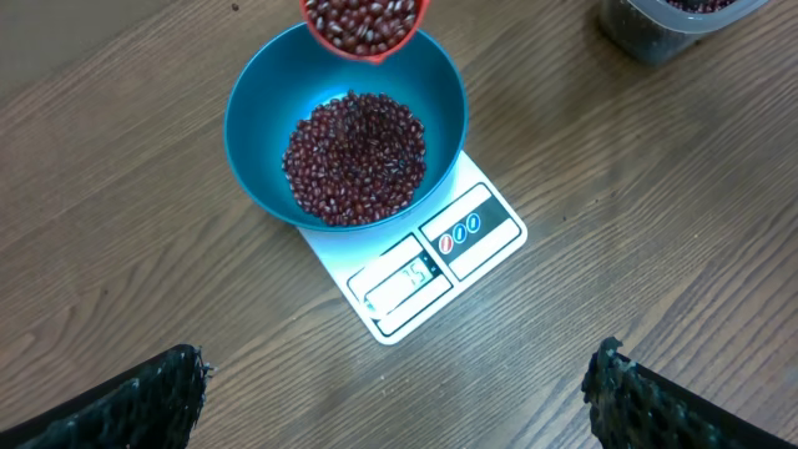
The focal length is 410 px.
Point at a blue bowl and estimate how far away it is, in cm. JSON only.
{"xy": [294, 76], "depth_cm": 32.4}
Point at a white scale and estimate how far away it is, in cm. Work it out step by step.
Pixel: (403, 266)
Opposite edges: (342, 291), (491, 183)
Apparent size = sqrt((491 - 342)**2 + (291 - 183)**2) = 184 px
True size ~ 15.2 cm
Distance = focal length * true size / apparent size = 410 * 15.2 / 184 = 33.9 cm
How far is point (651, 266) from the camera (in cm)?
33.5
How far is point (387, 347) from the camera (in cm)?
33.0
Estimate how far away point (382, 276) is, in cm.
32.7
